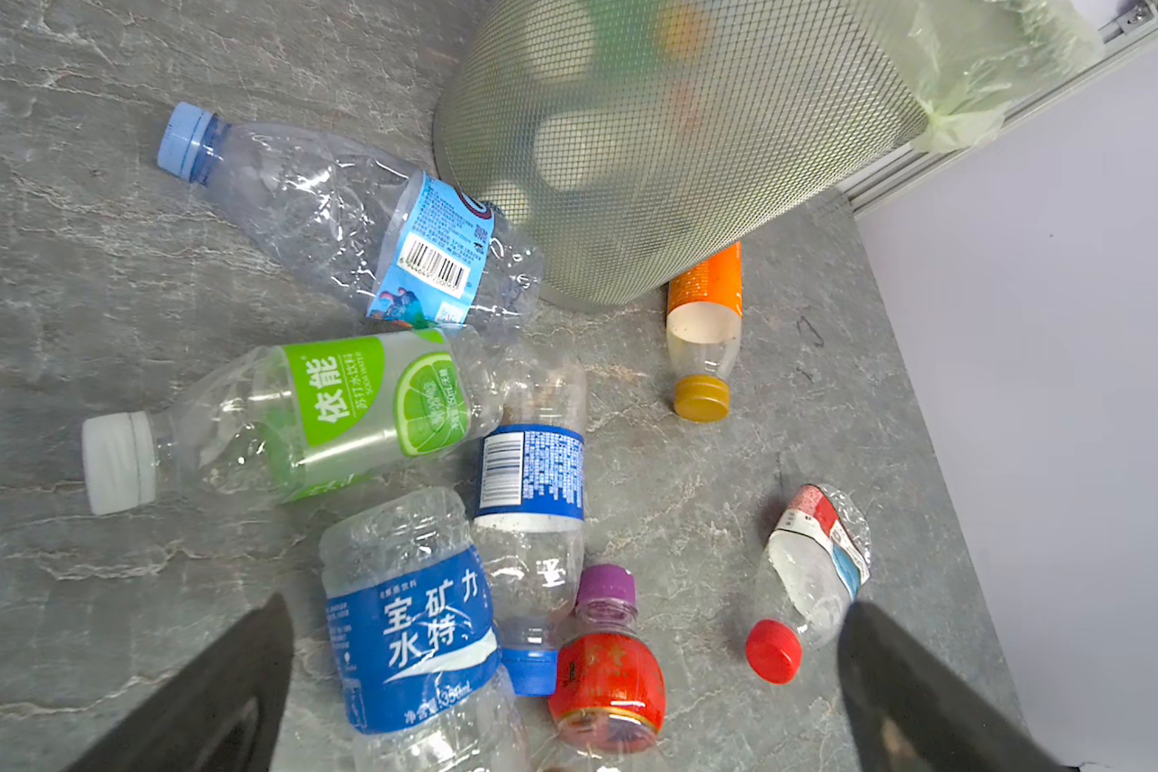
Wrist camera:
If the blue cap @ [190, 120] were pushed directly toward the centre of the photo, which way would it move in the image, left or right?
1) left
2) right
Answer:
2)
To put the white cap @ [117, 441] on the opposite side of the green bottle @ [301, 420] in the camera's view, should it be moved right or left?
1) left
2) right
Answer:
2)
Facing the camera, which way do I nudge the green bottle @ [301, 420] so it gets nearer the white cap @ [117, 441], my left or right?
1) left
2) right
Answer:
2)
Claim one says the white cap @ [117, 441] is the smaller object; claim two says the blue-labelled bottle @ [352, 218] is the smaller object. Which is right, claim one or claim two?
1) claim two
2) claim one
Answer:
2)
